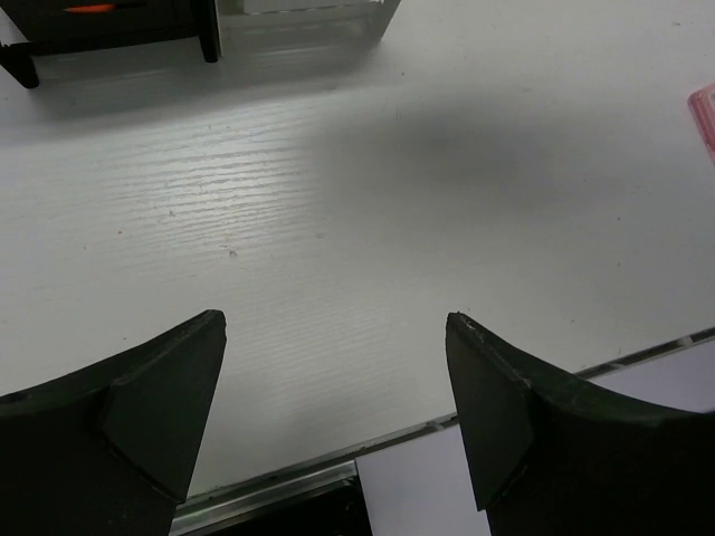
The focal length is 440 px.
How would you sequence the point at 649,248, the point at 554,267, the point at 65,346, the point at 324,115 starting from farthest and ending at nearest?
the point at 649,248 → the point at 554,267 → the point at 324,115 → the point at 65,346

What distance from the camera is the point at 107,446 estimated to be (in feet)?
0.262

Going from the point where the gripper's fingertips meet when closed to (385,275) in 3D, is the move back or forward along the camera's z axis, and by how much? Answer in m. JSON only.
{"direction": "forward", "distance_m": 0.136}

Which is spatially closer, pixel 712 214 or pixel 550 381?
pixel 550 381

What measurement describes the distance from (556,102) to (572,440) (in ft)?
1.063

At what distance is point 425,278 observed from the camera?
11.47 inches

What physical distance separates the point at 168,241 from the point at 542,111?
275 millimetres

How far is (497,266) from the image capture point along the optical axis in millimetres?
304

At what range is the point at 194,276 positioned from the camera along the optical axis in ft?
0.849

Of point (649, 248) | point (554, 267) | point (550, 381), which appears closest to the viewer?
point (550, 381)

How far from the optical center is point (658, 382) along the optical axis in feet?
1.073

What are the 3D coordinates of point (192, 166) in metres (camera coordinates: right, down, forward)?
(-0.094, -0.063, 0.262)

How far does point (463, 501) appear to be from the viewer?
0.940 feet

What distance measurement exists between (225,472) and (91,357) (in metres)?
0.101

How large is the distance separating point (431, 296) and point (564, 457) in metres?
0.227

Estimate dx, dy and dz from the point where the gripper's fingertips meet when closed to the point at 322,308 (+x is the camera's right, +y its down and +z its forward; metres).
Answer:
(-0.011, 0.006, 0.125)

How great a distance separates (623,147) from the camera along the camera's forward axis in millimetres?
335

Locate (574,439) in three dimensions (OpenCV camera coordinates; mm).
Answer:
(33, 24, 63)

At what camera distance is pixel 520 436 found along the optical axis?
0.274ft

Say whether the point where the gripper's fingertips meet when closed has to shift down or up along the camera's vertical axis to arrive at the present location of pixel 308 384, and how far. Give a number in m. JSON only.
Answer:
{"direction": "down", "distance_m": 0.053}

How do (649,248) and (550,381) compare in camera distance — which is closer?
(550,381)

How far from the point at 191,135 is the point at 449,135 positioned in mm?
169

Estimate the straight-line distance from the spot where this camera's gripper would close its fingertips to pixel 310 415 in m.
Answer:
0.141

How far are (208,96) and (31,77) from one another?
94 mm

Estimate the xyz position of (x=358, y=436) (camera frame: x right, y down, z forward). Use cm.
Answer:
(0.6, 10.3, 27.5)

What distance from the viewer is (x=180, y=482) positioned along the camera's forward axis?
114mm

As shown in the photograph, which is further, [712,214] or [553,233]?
[712,214]
